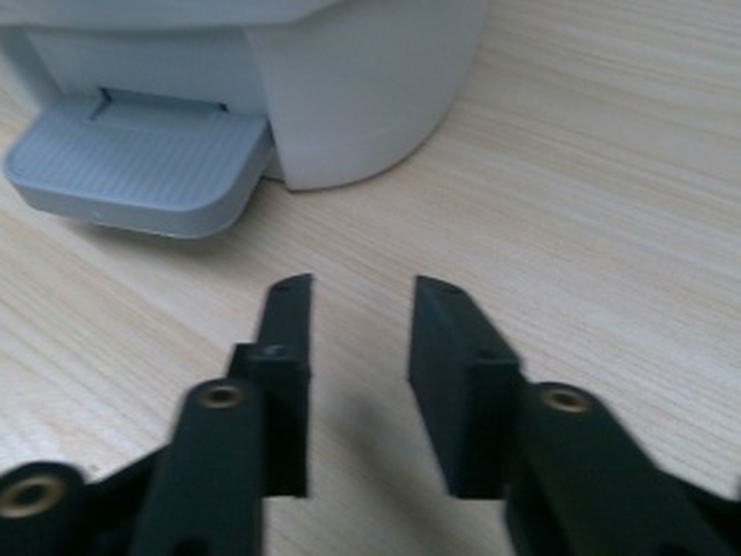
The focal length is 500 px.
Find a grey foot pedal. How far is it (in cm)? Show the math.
Position in the image: (144, 163)
Endpoints: (20, 141), (255, 180)
Size in pixels = √((255 - 20)² + (180 - 141)²) = 238 px
Real size ≈ 6.6 cm
Distance from the camera = focal length · real size / size in pixels = 500 · 6.6 / 238 = 13.9 cm
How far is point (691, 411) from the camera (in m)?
0.11
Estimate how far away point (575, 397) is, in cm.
6.8
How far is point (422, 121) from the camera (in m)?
0.15
